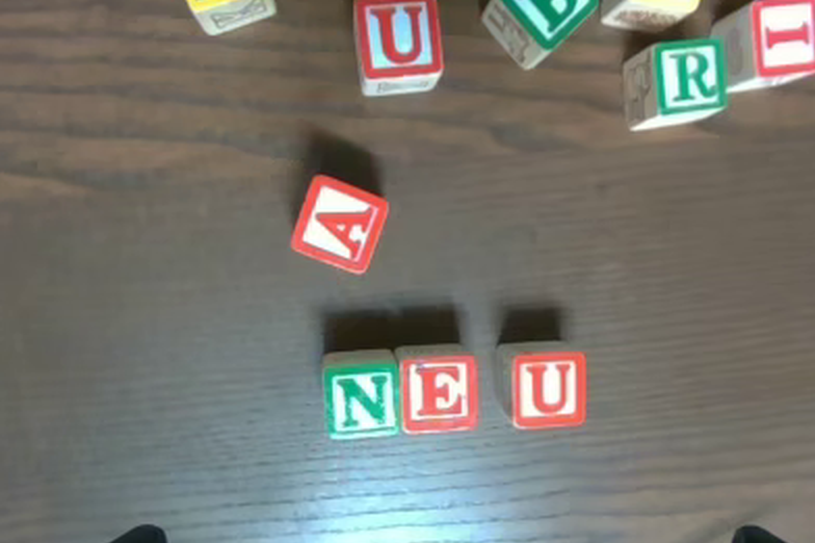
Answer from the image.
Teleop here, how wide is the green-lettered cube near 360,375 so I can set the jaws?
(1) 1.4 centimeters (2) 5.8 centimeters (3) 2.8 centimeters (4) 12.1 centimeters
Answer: 3
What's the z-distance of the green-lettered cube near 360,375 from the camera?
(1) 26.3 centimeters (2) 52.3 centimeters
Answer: 1
